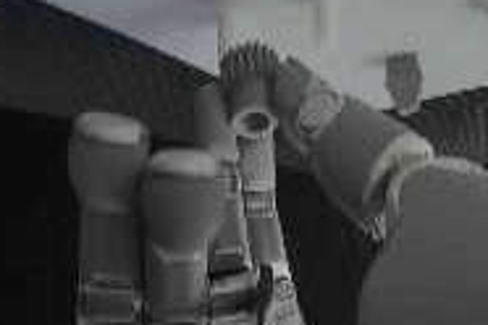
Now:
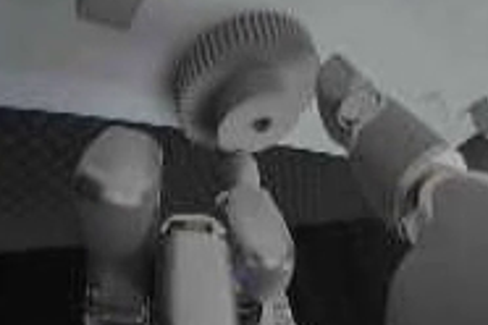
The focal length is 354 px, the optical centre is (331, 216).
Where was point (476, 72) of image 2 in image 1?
out of view
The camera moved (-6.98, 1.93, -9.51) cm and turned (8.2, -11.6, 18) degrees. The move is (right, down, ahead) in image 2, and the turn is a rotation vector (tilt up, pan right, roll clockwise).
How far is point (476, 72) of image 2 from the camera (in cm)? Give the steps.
Match in image 1: out of view, so can't triangulate
Depth by eye ≈ 22.8 cm
